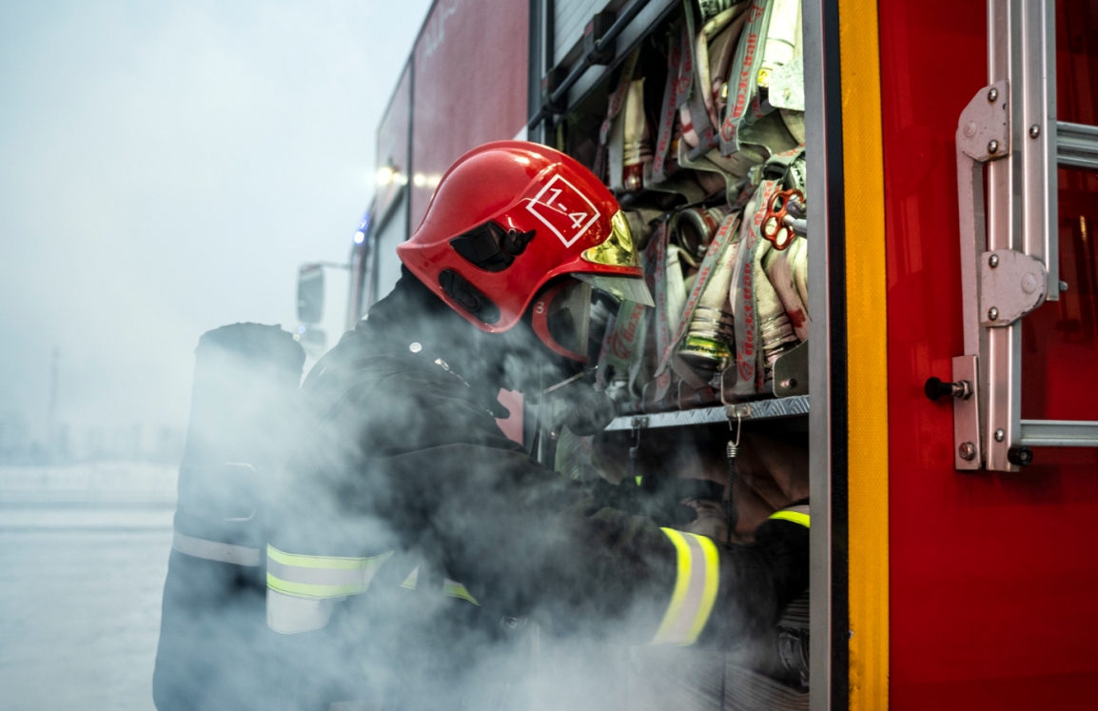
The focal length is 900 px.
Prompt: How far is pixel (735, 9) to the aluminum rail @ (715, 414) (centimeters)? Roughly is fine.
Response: 61 cm

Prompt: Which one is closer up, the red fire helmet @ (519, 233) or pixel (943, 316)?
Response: pixel (943, 316)

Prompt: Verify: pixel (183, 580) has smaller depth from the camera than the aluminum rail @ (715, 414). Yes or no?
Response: yes

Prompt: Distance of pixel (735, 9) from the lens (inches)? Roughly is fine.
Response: 52 in

